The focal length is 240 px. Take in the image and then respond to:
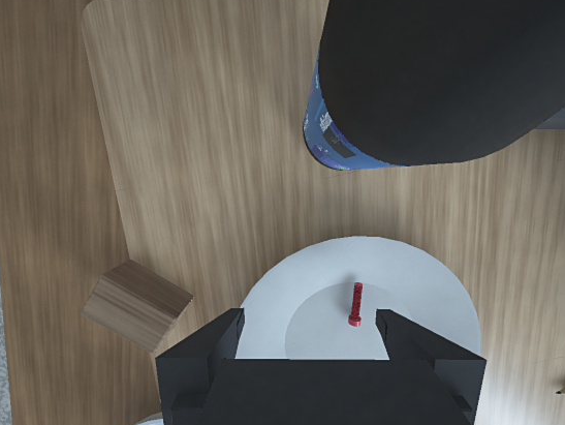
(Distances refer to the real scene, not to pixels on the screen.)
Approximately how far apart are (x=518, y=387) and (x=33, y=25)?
440mm

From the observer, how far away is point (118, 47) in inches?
6.30

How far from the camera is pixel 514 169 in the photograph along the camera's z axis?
0.159 meters

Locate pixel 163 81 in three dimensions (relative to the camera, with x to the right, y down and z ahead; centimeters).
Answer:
(-7.6, -8.4, 16.2)

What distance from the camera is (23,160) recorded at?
0.175 metres

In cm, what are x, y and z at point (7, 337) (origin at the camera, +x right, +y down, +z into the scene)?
(-21.4, 9.9, 19.8)

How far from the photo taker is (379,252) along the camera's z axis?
157mm

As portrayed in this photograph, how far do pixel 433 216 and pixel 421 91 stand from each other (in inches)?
6.20

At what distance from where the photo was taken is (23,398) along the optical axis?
20.7 centimetres

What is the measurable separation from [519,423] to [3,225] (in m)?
0.439

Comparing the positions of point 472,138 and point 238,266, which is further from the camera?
point 238,266

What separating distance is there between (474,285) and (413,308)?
51 millimetres

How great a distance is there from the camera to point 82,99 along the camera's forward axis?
167 mm

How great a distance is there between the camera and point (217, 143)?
0.166m

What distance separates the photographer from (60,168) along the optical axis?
0.574ft

